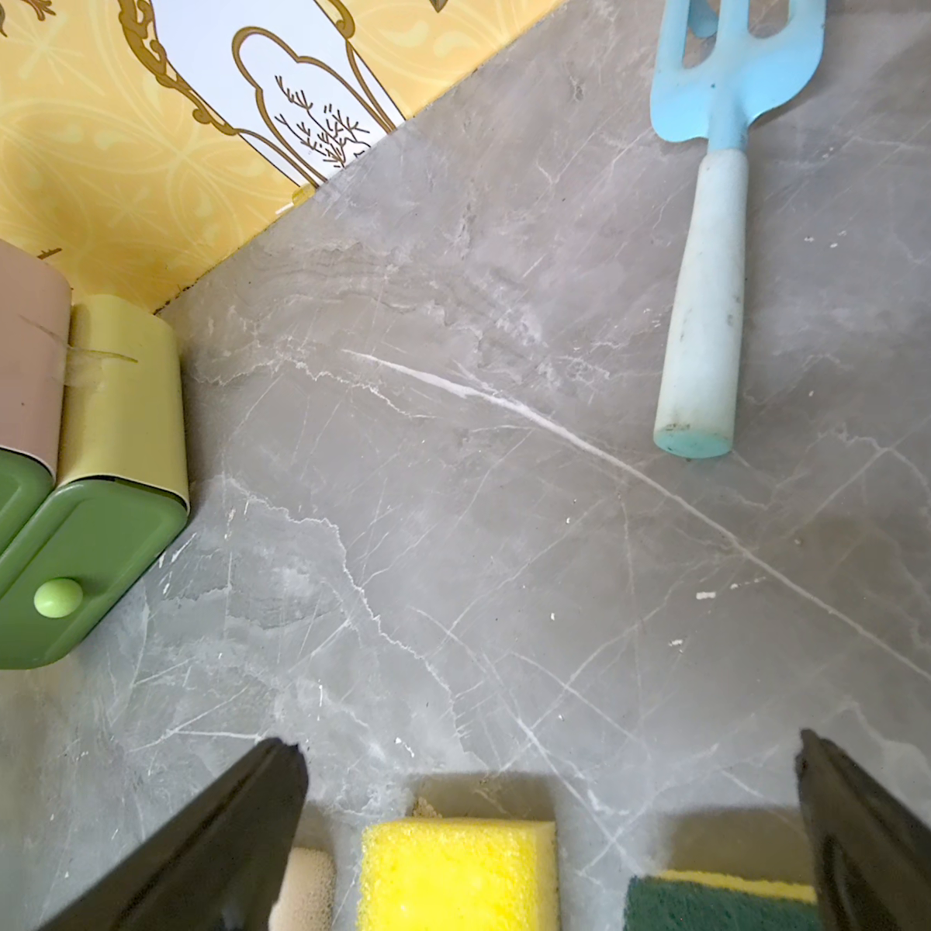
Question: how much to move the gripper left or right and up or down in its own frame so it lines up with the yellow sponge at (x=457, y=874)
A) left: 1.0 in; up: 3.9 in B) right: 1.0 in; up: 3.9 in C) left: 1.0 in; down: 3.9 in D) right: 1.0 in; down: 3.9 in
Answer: C

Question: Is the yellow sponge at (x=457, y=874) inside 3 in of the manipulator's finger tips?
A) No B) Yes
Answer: A

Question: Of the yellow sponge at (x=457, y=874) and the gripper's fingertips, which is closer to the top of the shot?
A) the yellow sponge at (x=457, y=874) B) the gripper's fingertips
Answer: B

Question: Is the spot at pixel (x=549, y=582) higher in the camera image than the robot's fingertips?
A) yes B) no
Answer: A

